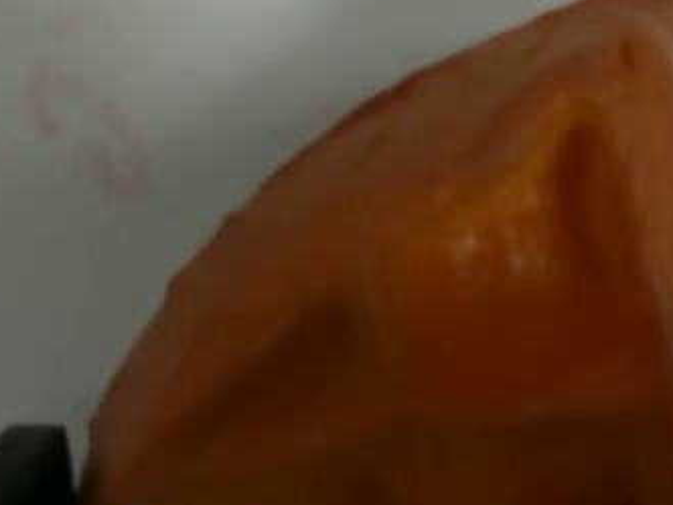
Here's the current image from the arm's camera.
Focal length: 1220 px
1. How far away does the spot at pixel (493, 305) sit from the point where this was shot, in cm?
Close to 9 centimeters.
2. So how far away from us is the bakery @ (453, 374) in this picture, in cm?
Somewhere near 9 centimeters.
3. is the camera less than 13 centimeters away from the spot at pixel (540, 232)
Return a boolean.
true
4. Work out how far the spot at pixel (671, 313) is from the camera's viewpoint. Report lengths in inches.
That's 4 inches.
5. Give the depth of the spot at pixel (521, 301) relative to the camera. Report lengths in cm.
The depth is 9 centimeters.
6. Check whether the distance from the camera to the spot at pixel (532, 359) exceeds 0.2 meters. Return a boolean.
false
